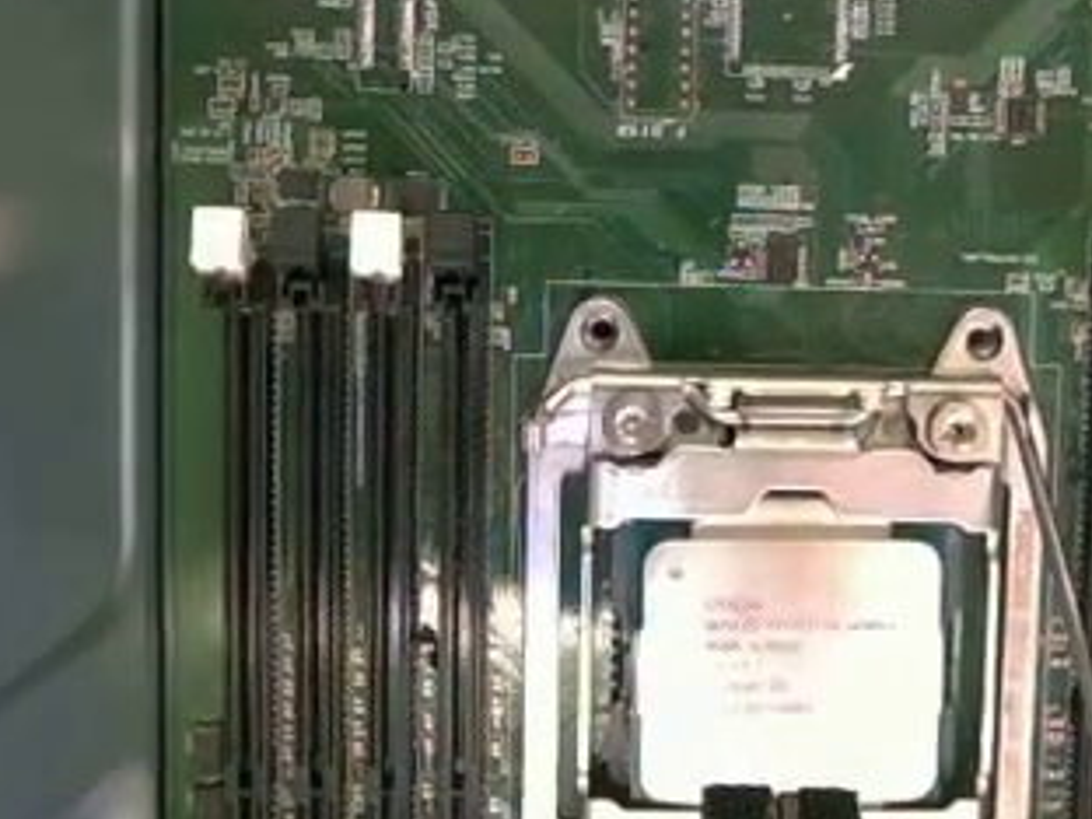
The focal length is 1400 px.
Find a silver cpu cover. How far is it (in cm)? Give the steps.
Pixel: (778, 565)
Edge pixels: (526, 621), (1041, 630)
Span in the image = sqrt((1041 - 526)^2 + (630 - 621)^2) = 515 px
Physical span: about 7.6 cm
Distance from the camera = focal length * physical span / span in the image = 1400 * 7.6 / 515 = 20.7 cm
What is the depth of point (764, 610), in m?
0.197
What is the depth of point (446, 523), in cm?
20.0
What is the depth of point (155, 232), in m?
0.196
